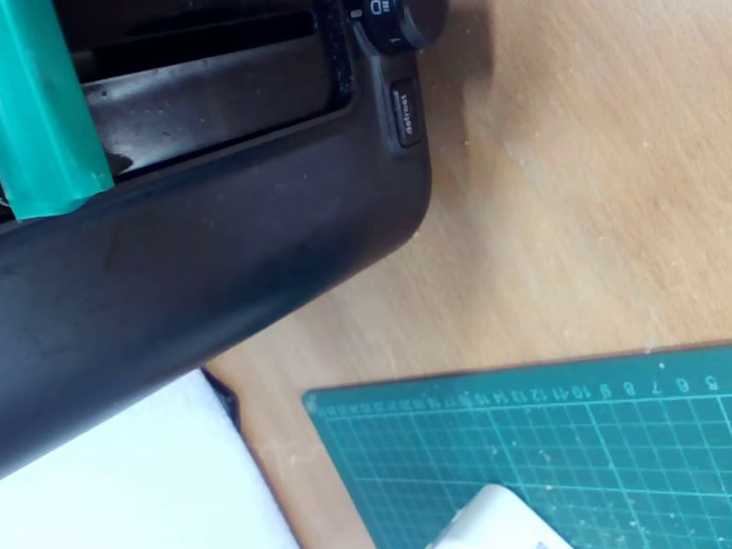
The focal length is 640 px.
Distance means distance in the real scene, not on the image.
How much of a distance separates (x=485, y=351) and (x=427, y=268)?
6.4cm

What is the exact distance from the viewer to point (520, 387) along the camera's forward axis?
1.276 feet

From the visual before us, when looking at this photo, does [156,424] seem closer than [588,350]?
No

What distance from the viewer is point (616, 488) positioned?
0.370 meters

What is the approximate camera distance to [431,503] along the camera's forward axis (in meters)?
0.497

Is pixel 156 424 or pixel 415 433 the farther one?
pixel 156 424

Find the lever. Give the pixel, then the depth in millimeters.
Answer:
[18,92], 157 millimeters

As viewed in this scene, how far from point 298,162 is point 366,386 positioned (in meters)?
0.274

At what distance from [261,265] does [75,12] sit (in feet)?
0.335

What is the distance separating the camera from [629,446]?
0.352 m

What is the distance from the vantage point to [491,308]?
383mm

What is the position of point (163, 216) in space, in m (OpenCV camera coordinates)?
(-0.065, -0.019, 0.217)

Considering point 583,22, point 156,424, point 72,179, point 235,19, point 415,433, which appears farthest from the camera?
point 156,424

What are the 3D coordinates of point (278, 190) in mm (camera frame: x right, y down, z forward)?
(-33, -32, 251)

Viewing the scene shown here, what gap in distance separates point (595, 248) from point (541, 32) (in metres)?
0.107

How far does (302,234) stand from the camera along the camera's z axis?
0.266 meters

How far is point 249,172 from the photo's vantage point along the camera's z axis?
23.9 cm

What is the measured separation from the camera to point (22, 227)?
0.609 feet
